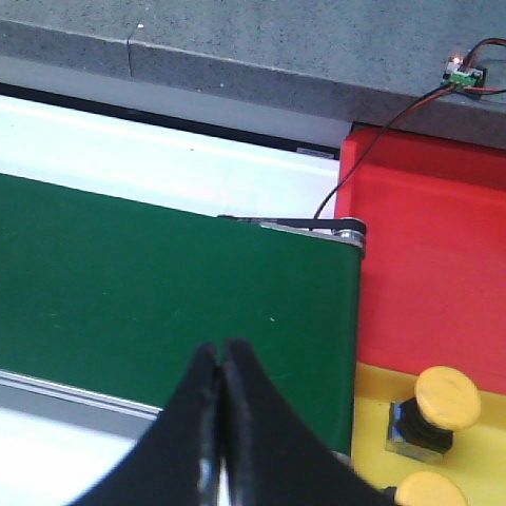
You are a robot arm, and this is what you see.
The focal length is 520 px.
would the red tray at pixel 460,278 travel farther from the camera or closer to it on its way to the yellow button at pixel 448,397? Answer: closer
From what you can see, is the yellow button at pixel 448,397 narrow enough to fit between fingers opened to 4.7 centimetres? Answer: yes
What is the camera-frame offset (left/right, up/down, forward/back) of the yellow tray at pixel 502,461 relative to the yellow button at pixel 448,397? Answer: 6.0 centimetres to the right, 5.9 centimetres down, 5.2 centimetres forward
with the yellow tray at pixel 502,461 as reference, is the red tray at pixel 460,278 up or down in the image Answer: up
